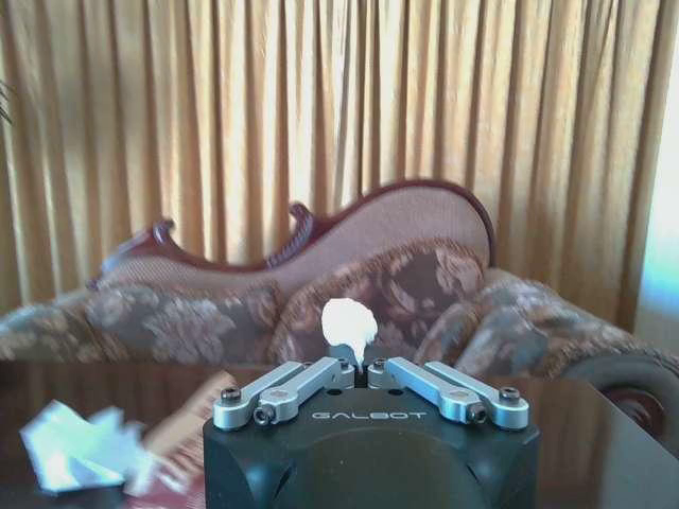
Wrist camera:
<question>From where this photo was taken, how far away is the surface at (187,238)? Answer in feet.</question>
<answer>7.5 feet</answer>
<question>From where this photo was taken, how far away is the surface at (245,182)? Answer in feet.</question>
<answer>7.2 feet</answer>
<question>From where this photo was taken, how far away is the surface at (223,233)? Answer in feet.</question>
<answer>7.5 feet</answer>
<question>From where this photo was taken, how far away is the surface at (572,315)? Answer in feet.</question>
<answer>3.5 feet</answer>
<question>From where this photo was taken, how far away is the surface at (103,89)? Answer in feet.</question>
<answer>7.1 feet</answer>
